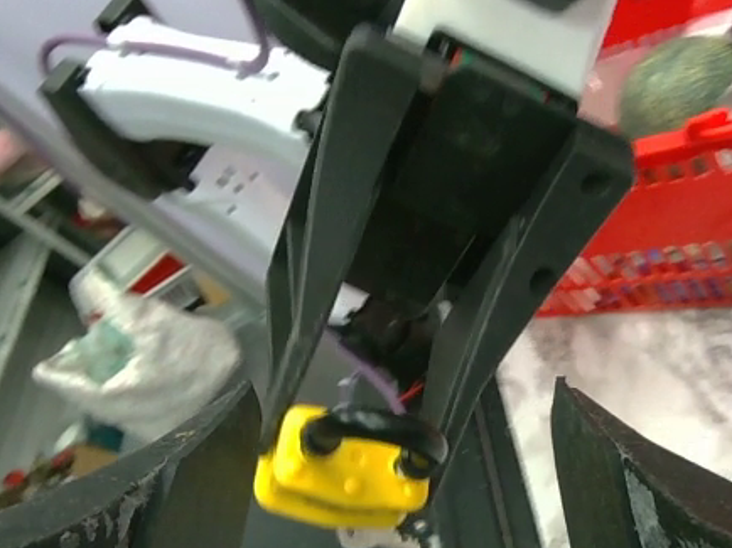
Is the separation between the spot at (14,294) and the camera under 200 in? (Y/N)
Y

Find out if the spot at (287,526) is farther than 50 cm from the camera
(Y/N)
Y

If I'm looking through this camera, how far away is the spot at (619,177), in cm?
18.2 cm

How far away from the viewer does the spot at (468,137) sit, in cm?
19.8 cm

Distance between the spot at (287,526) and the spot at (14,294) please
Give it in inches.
86.9 in

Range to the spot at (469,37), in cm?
19.2 cm

